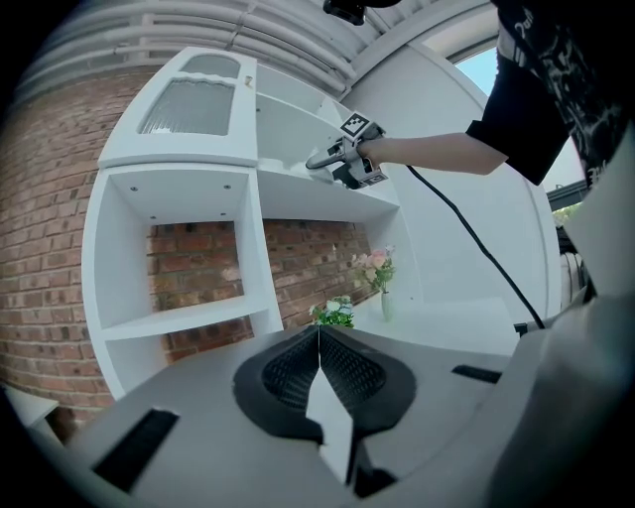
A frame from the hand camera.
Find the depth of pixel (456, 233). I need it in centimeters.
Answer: Pixel (456, 233) sits about 51.1 cm away.
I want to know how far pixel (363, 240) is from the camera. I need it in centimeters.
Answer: Roughly 97.7 cm.
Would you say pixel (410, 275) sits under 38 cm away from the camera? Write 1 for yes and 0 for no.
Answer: 0
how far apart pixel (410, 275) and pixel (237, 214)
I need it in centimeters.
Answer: Roughly 78.0 cm.
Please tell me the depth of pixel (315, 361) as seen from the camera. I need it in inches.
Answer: The camera is 3.8 in from pixel (315, 361).
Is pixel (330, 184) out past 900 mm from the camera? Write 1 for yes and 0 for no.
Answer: 0
